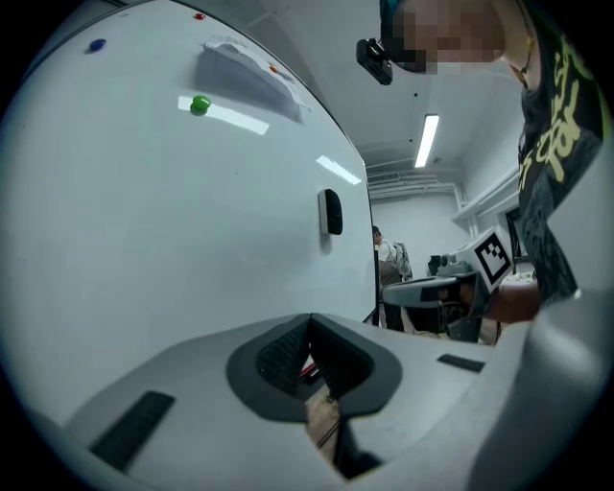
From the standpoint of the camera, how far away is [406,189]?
10.895 ft

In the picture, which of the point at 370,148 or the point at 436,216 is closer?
the point at 370,148

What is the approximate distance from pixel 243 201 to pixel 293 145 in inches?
8.15

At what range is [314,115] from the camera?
40.1 cm

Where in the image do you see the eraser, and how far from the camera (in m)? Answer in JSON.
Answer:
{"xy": [333, 212], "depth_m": 0.331}

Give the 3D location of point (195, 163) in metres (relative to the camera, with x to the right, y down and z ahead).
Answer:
(-0.141, -0.103, 0.142)

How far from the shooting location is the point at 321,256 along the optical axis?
1.103ft

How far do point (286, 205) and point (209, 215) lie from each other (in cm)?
13.9

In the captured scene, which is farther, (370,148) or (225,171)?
(370,148)

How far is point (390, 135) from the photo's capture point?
2.360m

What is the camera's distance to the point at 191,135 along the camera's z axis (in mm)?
134

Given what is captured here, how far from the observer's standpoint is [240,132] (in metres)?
0.193

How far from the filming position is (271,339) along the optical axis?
7.0cm

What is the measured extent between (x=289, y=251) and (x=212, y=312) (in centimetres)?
15.4

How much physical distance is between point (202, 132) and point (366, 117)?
10.358 ft

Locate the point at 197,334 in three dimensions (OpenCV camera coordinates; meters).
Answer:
(-0.126, 0.103, 0.126)

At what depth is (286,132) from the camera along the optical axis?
28.2 centimetres

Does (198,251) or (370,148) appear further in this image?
(370,148)
